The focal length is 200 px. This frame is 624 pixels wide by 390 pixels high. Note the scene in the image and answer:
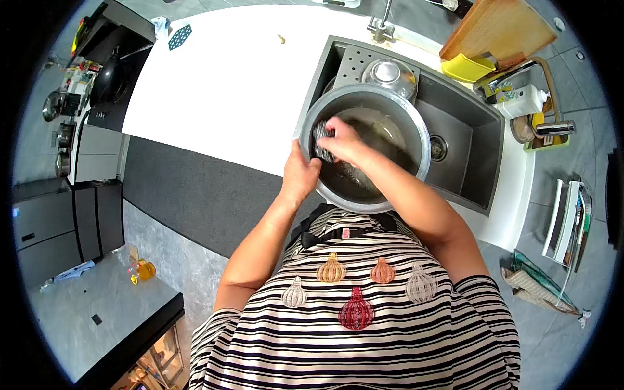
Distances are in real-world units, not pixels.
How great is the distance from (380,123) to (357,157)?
0.212 metres

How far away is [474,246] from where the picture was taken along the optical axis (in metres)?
0.235

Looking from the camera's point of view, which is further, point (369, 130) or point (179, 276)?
point (179, 276)

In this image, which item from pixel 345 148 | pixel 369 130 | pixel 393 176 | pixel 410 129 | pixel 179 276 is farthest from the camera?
pixel 179 276

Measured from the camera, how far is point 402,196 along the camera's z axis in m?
0.318

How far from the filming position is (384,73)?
1.435 feet

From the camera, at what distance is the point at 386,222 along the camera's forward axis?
372 millimetres

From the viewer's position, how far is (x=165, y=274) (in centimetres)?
160.0

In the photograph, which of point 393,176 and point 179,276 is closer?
point 393,176

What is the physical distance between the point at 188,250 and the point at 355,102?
1851 mm

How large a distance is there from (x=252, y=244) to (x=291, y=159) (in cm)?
17.7

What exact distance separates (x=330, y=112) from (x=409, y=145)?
0.208 metres

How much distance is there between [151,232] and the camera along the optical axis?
1.549 metres

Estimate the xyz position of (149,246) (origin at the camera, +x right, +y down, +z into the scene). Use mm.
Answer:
(-1863, 528, 1580)

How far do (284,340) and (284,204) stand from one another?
22.9cm

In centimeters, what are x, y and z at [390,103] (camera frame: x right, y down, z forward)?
(17.1, -22.6, 41.0)

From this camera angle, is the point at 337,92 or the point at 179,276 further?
the point at 179,276

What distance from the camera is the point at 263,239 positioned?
34.5cm

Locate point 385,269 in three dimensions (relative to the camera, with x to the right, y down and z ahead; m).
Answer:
(0.083, 0.087, 0.227)

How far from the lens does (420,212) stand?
11.51 inches

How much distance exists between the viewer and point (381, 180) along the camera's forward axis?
1.115ft

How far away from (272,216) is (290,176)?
0.081 metres

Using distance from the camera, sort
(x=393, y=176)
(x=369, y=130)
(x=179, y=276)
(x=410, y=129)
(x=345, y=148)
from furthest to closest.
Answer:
(x=179, y=276) → (x=369, y=130) → (x=410, y=129) → (x=345, y=148) → (x=393, y=176)
